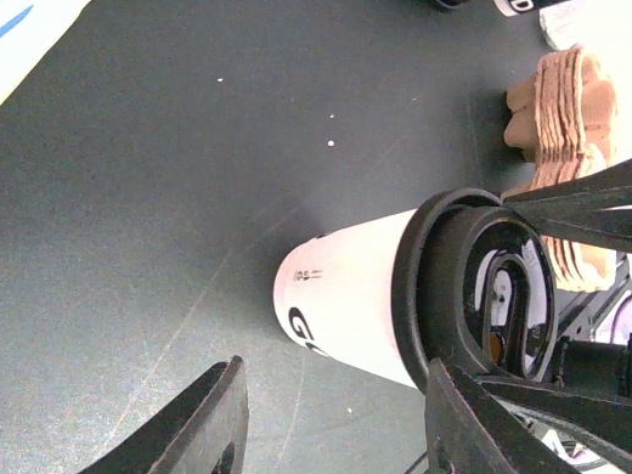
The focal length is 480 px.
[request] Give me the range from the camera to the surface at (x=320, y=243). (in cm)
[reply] 23.6
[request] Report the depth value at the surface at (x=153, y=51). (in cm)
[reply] 21.9
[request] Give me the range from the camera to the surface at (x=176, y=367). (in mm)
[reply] 219
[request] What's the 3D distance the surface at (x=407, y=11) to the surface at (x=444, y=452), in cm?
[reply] 34.7
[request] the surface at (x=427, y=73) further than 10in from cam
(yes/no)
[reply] yes
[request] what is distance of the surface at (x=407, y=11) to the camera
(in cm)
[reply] 35.5
